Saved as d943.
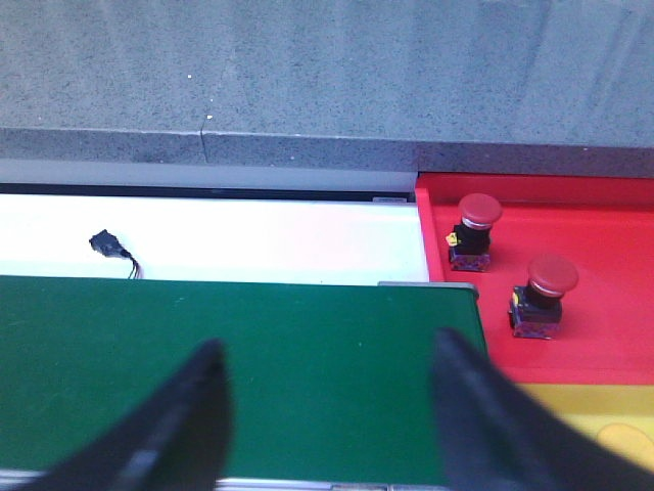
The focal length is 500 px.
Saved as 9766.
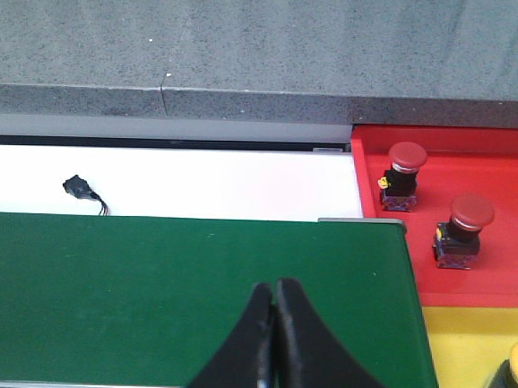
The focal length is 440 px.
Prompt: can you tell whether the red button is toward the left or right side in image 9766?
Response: right

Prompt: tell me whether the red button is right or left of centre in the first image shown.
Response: right

